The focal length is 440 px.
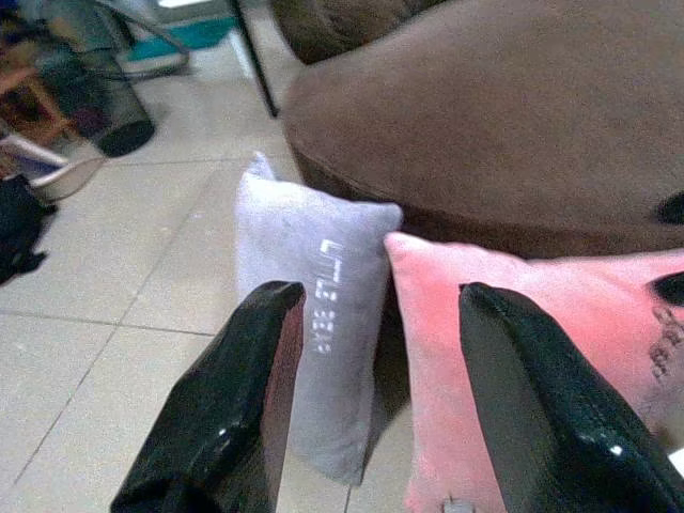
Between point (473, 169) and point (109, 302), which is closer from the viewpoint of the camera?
point (473, 169)

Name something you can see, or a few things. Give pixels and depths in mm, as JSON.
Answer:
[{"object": "grey pillow", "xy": [315, 332], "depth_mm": 492}, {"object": "pink pillow", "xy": [426, 332], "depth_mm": 401}]

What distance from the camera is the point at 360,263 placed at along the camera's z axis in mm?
447

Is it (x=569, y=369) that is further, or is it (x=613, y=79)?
(x=613, y=79)

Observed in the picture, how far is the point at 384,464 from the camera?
0.594 metres

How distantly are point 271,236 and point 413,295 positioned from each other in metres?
0.175

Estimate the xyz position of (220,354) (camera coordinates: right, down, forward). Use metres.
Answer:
(-0.020, 0.015, 0.069)

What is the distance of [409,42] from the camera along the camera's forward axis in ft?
1.736

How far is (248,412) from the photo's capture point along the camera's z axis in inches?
2.38

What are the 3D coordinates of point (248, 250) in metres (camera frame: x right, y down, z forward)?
(-0.119, -0.009, 0.528)

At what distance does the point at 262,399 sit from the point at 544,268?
1.090 ft

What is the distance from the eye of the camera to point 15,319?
0.942 m

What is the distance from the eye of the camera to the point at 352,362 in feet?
1.683

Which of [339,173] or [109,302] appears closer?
[339,173]

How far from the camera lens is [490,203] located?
0.382 metres

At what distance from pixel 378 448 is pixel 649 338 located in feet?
1.329

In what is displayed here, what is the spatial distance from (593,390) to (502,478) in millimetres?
27

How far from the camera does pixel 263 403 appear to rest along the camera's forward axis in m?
0.063
